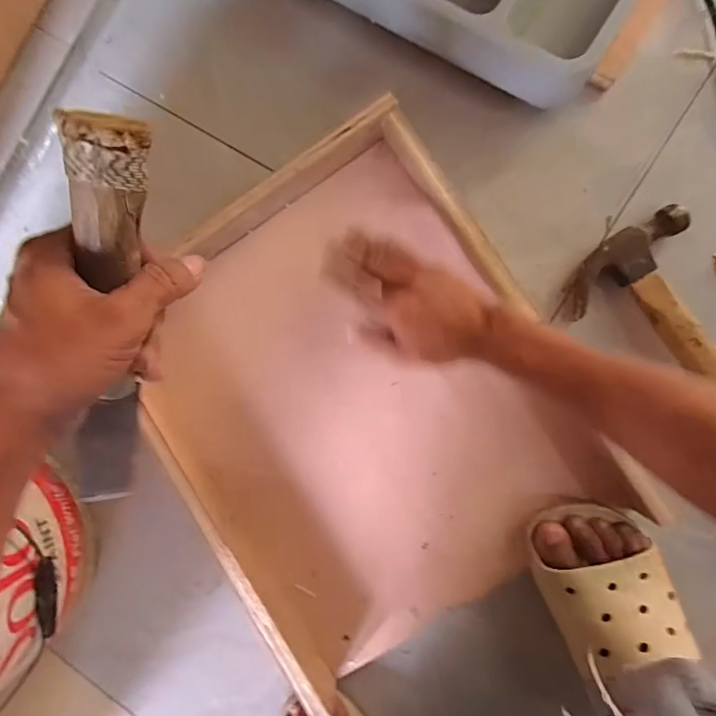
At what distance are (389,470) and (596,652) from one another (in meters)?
0.228

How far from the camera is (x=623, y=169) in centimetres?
48.2

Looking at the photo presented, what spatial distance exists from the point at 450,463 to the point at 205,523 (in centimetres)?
24.6

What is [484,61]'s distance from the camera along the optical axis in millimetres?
447

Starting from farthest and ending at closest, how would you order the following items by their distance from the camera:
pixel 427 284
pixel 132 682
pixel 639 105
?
pixel 132 682, pixel 639 105, pixel 427 284

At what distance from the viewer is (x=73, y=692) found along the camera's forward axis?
514mm

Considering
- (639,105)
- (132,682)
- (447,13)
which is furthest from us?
(132,682)

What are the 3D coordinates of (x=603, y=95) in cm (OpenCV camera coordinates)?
(24.3, -26.4, 47.6)

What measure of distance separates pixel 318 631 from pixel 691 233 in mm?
545

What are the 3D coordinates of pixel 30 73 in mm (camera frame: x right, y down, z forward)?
(-366, -317, 476)

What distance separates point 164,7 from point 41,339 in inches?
20.11

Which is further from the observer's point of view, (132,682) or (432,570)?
(132,682)

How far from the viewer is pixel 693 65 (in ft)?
1.549

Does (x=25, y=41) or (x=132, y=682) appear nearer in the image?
(x=25, y=41)

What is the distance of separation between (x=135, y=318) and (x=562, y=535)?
1.337ft

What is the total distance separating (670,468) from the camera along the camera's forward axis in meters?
0.296

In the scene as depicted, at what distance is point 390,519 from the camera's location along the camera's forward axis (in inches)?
18.68

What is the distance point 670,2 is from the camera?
0.457m

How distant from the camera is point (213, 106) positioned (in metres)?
0.491

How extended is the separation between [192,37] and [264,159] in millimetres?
160

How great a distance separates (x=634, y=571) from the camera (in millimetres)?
431

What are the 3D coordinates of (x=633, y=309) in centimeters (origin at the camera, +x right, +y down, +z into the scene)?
(26.7, -4.8, 47.5)
